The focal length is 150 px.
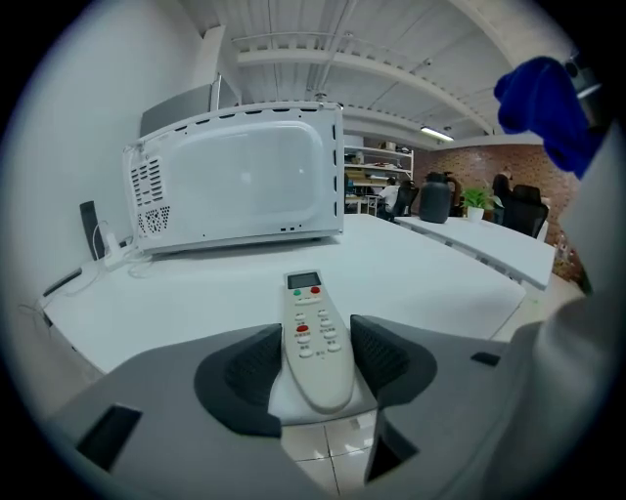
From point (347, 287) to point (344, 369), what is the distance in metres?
0.104

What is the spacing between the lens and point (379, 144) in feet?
10.622

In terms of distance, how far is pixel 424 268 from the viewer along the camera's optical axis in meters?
0.195

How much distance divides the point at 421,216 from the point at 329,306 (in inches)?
27.47

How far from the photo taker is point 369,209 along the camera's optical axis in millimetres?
3508

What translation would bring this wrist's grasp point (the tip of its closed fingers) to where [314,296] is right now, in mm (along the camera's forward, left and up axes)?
(3, 9, 15)

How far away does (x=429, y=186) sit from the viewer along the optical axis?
20.11 inches

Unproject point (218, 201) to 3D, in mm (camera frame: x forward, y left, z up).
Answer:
(213, 159, 77)

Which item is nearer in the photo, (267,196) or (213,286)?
(213,286)

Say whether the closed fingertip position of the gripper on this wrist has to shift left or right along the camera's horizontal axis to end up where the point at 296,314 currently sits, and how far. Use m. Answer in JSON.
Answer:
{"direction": "left", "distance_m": 0.021}

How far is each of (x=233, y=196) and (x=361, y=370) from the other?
0.872ft

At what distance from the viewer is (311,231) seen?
272mm

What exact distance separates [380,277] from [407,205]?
2.945 m

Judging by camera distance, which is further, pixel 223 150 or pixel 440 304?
pixel 223 150

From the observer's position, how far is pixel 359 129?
10.009 ft

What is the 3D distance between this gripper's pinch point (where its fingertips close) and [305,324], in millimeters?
21

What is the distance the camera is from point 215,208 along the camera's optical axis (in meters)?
0.217

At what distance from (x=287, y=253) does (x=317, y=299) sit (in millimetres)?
164

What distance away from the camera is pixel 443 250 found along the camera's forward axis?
0.823 feet

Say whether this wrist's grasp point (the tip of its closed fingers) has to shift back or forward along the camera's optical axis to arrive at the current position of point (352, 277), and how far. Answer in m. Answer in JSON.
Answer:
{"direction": "forward", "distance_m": 0.075}

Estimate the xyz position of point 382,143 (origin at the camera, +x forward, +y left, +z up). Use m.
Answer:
(3.103, -1.719, 2.675)

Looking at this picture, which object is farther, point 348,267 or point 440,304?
point 348,267

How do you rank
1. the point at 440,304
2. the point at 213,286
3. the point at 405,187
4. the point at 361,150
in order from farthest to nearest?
the point at 361,150, the point at 405,187, the point at 213,286, the point at 440,304

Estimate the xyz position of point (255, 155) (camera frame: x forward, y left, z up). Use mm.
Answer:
(190, 88, 137)

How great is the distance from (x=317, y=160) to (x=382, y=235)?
23.6 cm

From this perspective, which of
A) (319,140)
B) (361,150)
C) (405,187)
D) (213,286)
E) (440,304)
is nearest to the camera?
(440,304)

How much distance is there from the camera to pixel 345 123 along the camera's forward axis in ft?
9.681
